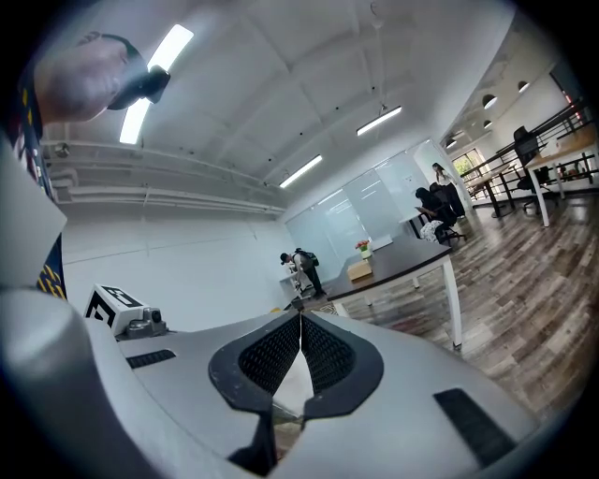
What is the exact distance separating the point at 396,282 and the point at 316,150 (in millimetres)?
3948

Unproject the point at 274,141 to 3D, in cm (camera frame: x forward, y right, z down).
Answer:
(292.2, -62.9, -233.8)

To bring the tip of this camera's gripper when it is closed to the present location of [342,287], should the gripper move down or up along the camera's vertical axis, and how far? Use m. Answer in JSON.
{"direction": "down", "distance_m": 0.269}

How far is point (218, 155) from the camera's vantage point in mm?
2435

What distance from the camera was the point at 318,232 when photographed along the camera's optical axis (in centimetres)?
423.3

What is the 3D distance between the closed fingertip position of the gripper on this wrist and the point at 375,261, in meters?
1.20

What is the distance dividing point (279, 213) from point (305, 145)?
88.93 inches

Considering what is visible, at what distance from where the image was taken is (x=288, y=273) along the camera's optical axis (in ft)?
12.92

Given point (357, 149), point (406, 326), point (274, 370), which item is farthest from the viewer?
point (357, 149)

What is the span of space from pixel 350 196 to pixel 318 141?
1721 millimetres

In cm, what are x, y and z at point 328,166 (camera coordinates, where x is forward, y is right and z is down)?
(390.2, 79.5, -219.3)

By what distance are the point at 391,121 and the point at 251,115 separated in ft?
12.53

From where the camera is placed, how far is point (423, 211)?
6.950 ft

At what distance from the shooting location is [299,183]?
14.154 feet

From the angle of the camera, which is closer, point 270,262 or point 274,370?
point 274,370

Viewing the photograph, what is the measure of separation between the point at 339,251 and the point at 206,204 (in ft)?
11.51

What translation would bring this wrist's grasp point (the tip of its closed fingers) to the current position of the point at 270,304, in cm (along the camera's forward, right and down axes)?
(288.9, -67.7, 139.0)

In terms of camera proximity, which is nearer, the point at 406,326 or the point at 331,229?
the point at 406,326

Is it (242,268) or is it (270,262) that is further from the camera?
(270,262)

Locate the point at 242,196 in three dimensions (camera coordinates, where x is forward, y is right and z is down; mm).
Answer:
(3619, -1597, -1193)

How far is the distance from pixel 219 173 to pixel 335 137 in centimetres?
311.9

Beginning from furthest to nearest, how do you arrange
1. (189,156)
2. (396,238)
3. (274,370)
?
(189,156)
(396,238)
(274,370)

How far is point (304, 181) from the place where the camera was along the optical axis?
424.9 centimetres

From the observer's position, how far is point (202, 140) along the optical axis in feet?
6.64

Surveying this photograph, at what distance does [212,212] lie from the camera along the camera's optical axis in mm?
2849

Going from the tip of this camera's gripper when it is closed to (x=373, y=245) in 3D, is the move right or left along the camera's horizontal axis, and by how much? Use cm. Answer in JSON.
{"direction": "right", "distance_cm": 84.2}

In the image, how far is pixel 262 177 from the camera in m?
3.67
